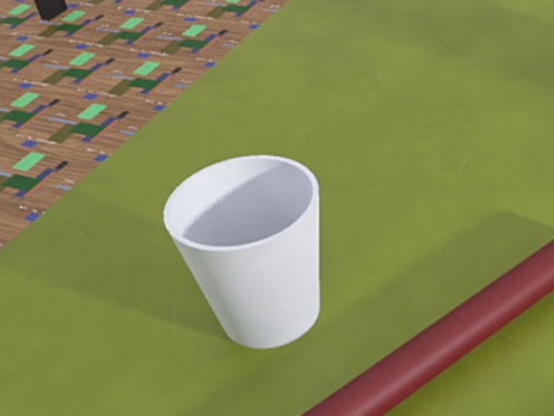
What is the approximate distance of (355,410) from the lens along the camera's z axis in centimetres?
41.8

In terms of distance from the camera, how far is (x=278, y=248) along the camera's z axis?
0.441m

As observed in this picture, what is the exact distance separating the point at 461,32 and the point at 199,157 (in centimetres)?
27.7

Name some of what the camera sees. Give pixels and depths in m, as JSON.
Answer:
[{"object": "cup", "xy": [260, 274], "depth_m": 0.449}]

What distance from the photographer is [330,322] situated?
50.2 centimetres

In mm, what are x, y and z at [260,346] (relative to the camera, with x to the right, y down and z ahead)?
(-10, 81, 494)

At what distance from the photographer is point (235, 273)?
44.7 centimetres

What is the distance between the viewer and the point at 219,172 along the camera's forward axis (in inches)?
19.71

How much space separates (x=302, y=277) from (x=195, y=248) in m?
0.065

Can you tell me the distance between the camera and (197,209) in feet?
1.636

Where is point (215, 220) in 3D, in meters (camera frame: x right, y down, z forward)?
(-0.036, 0.008, 0.510)

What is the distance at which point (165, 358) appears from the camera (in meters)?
0.505

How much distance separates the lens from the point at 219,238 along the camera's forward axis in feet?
1.687

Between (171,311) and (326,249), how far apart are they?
0.108 m
